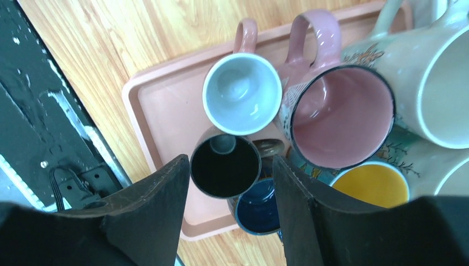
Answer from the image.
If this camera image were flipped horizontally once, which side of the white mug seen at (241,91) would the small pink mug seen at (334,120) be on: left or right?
Left
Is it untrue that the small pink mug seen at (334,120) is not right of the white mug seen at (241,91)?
Yes
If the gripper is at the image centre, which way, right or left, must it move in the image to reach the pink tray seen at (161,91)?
Left
